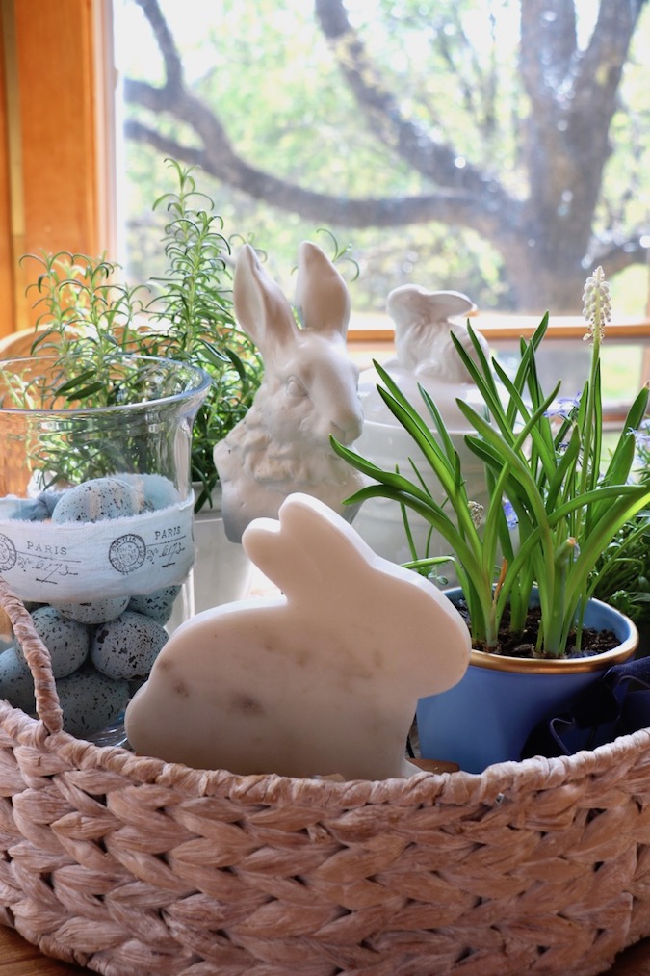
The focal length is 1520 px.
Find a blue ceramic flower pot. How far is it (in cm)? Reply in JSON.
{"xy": [510, 697], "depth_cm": 88.6}
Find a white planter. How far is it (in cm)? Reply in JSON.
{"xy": [213, 567], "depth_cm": 110.9}
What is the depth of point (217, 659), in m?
0.845
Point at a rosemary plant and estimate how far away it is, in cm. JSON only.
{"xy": [154, 321], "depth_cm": 121.2}
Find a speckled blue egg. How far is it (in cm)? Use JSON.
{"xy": [97, 501], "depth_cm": 91.0}
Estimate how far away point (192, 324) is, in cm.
112.7
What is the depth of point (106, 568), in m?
0.904
